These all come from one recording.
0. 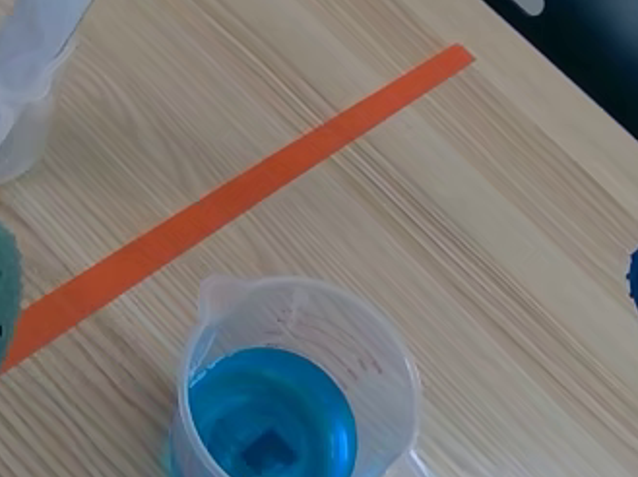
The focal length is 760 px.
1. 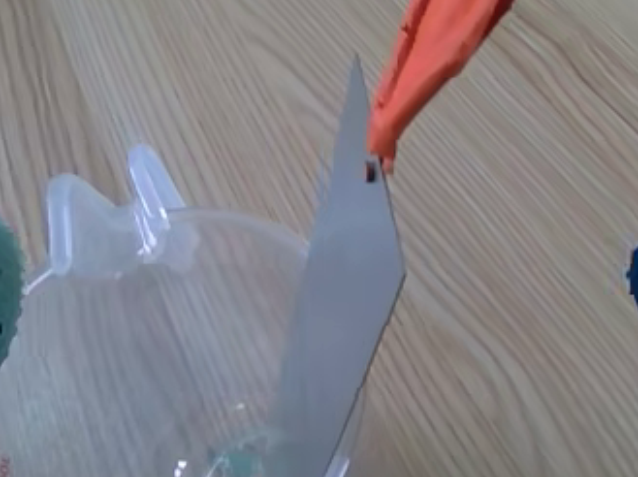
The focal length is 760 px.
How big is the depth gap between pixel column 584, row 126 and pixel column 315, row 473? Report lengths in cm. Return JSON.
{"value_cm": 12.7}
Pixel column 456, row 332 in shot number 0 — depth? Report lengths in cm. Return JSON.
{"value_cm": 42.9}
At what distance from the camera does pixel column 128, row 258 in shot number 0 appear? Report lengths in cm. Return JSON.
{"value_cm": 38.9}
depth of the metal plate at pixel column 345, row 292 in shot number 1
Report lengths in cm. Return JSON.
{"value_cm": 12.8}
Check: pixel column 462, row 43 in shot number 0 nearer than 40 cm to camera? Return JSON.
{"value": false}
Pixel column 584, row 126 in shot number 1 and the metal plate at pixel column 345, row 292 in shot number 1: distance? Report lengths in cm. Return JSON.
{"value_cm": 18.3}
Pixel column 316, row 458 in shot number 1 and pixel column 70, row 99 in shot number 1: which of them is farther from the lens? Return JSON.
{"value": "pixel column 70, row 99 in shot number 1"}
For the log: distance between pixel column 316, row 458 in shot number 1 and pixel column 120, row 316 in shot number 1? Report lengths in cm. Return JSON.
{"value_cm": 7.6}
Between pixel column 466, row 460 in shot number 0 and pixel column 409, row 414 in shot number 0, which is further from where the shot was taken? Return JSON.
{"value": "pixel column 466, row 460 in shot number 0"}
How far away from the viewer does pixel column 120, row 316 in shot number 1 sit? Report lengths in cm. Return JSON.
{"value_cm": 20.2}
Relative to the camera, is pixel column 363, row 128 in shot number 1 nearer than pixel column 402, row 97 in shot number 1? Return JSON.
{"value": false}
